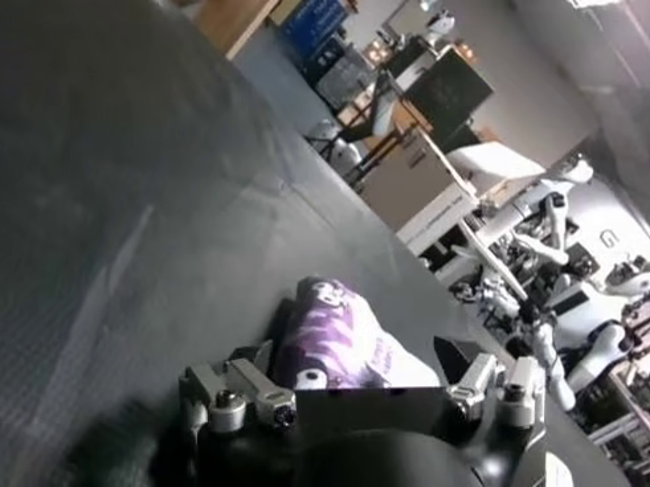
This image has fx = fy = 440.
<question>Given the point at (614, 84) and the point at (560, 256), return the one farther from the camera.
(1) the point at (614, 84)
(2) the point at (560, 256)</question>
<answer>1</answer>
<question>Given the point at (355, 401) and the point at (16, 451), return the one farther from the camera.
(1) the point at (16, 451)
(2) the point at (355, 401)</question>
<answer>2</answer>
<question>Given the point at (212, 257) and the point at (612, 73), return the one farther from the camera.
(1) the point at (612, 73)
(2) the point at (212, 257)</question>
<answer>1</answer>
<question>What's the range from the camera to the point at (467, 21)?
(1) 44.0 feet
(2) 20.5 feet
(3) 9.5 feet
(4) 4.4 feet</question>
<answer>2</answer>
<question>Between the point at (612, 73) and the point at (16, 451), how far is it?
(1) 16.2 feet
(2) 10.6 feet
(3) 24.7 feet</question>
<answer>3</answer>
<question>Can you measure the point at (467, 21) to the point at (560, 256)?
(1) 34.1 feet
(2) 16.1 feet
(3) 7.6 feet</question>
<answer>2</answer>
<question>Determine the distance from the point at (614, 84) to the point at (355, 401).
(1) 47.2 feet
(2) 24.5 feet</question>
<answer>2</answer>
